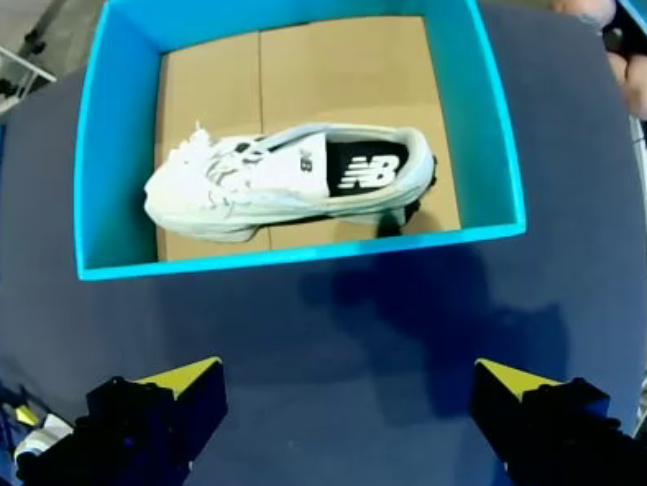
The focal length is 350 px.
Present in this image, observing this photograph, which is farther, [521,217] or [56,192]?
[56,192]

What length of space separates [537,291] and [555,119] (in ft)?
0.746

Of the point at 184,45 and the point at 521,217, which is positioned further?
the point at 184,45

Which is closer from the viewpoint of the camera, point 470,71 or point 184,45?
point 470,71

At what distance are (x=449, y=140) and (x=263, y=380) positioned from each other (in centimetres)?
34.8

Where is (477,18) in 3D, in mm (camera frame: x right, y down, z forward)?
(128, -194, 230)

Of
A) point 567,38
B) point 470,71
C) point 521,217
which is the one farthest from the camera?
point 567,38

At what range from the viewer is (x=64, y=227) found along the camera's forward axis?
1.335 ft

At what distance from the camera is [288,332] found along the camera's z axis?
37.7cm

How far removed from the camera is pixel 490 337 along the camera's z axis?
35.9 cm

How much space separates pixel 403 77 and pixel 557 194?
239 mm

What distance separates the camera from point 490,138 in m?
0.253

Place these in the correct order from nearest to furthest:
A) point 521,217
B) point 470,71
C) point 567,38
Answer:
1. point 521,217
2. point 470,71
3. point 567,38

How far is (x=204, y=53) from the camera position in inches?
15.15

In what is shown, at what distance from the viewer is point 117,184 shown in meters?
0.313

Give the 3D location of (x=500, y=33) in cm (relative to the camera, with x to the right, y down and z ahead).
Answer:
(23.6, -28.8, 36.4)

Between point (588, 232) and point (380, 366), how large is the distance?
1.043 feet

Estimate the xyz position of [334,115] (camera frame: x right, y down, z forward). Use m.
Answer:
(0.011, -0.144, 0.373)

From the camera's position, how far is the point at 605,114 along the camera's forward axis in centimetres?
34.9

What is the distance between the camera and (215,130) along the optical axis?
38.3 cm

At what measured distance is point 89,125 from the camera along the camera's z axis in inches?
10.33

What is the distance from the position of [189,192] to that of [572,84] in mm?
505

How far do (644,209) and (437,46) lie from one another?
0.384 metres
